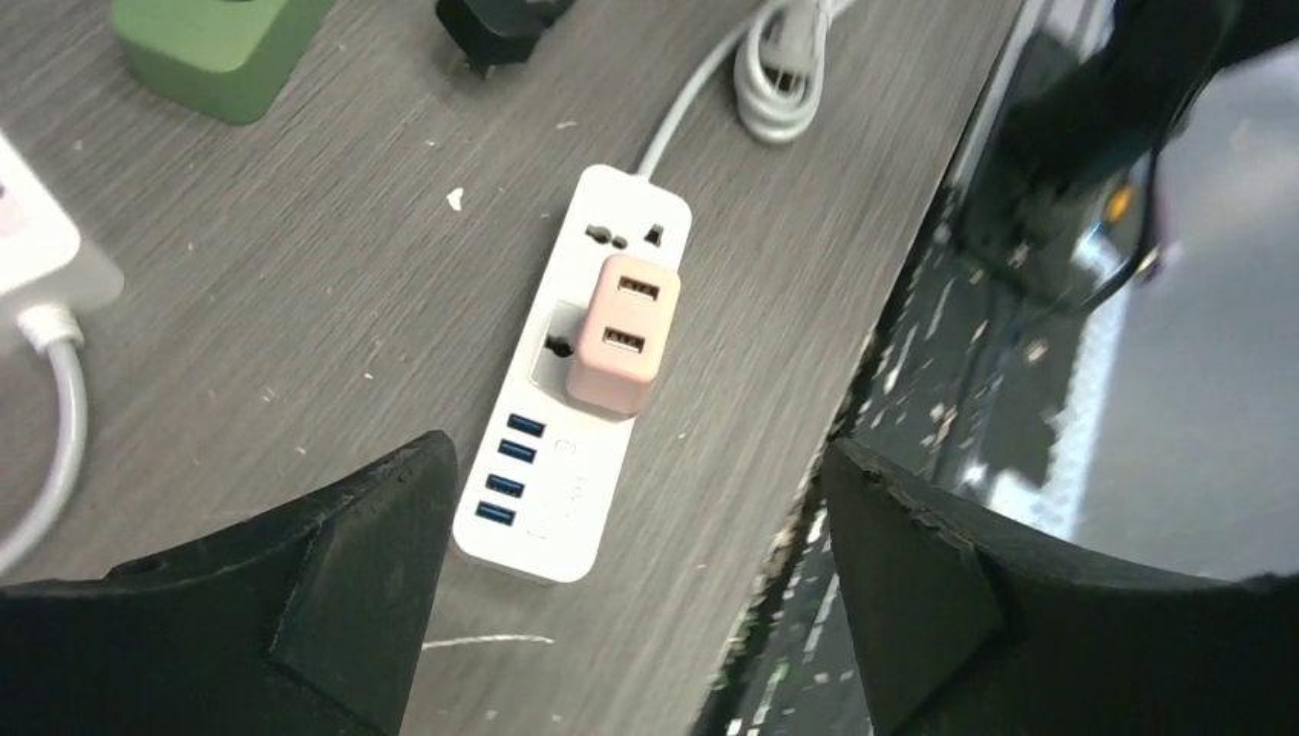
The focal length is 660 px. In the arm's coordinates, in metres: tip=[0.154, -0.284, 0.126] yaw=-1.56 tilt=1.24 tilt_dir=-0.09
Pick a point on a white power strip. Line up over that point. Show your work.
White power strip: at (547, 460)
Going straight down, the gripper lands at: (576, 506)
Error right in the picture ≈ -0.011 m
Error up in the picture ≈ 0.015 m
Picture right, in the arm's axes = (cos(yaw), sin(yaw)) = (cos(-1.56), sin(-1.56)) = (0.011, -1.000)
Picture up, in the arm's axes = (-sin(yaw), cos(yaw)) = (1.000, 0.011)
Move = error right × picture right + error up × picture up = -0.011 × (0.011, -1.000) + 0.015 × (1.000, 0.011) = (0.015, 0.011) m
Target = tip + move = (0.154, -0.284) + (0.015, 0.011) = (0.169, -0.273) m
Distance to move = √(0.015² + 0.011²) = 0.019 m
Lined up already (within 0.02 m)? 0.019 < 0.02, so yes
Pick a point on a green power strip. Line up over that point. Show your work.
Green power strip: at (213, 49)
Going straight down, the gripper lands at: (576, 506)
Error right in the picture ≈ -0.137 m
Error up in the picture ≈ 0.152 m
Picture right, in the arm's axes = (cos(yaw), sin(yaw)) = (cos(-1.56), sin(-1.56)) = (0.011, -1.000)
Picture up, in the arm's axes = (-sin(yaw), cos(yaw)) = (1.000, 0.011)
Move = error right × picture right + error up × picture up = -0.137 × (0.011, -1.000) + 0.152 × (1.000, 0.011) = (0.150, 0.139) m
Target = tip + move = (0.154, -0.284) + (0.150, 0.139) = (0.304, -0.145) m
Distance to move = √(0.150² + 0.139²) = 0.205 m
Lined up already (within 0.02 m)? 0.205 ≥ 0.02, so no
